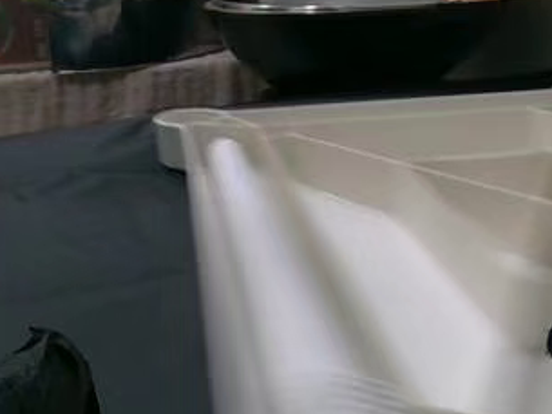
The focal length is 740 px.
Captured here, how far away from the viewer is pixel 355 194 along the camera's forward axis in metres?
0.425

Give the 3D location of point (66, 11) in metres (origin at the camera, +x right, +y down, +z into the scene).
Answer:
(-0.271, -0.250, 0.987)

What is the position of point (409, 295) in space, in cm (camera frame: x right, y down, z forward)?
(5.7, 3.8, 31.3)

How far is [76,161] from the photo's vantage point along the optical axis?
0.574 m

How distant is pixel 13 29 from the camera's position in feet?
3.241

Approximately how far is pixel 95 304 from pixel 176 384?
0.272 ft

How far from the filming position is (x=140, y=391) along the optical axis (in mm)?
268

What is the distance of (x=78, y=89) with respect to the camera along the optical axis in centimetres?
101.5

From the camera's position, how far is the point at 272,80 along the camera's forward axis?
849 millimetres

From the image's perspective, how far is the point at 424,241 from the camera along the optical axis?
36.4cm

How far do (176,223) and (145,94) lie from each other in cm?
64.5

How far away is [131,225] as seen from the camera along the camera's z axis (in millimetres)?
436

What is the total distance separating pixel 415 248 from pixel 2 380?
0.297m

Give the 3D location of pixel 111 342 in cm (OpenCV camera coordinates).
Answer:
(-6.8, 5.6, 30.3)

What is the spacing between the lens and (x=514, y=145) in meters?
0.496
